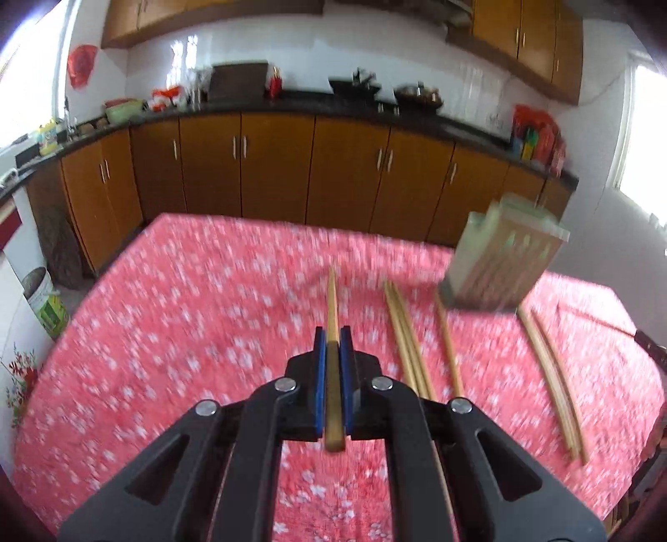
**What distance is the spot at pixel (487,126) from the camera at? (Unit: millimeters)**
About 1526 mm.

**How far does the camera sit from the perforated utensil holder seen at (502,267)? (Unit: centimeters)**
Maybe 25.2 cm.

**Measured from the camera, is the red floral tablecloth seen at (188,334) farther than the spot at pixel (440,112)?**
nope

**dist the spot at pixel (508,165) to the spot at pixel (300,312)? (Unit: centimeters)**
approx 160.9 cm

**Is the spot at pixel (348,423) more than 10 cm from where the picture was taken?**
nope

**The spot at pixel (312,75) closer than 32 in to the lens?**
nope

